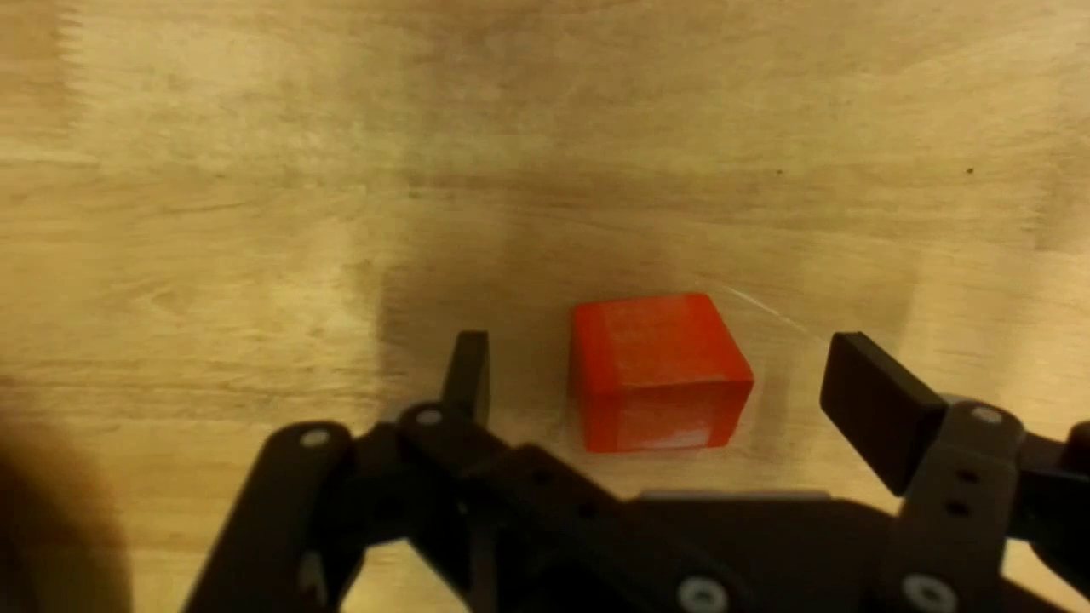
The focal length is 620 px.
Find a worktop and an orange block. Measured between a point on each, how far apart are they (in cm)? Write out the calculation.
Worktop: pixel (255, 221), depth ~ 17.2 cm
Orange block: pixel (660, 373), depth ~ 15.0 cm
Gap in the image plane ~ 11.4 cm
Depth gap = 17.2 - 15.0 = 2.2 cm
Total distance = sqrt(gap in the image plane**2 + depth gap**2) = sqrt(11.4**2 + 2.2**2) = 11.6 cm
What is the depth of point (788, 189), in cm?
17.7
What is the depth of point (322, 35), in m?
0.161
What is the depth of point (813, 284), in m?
0.184
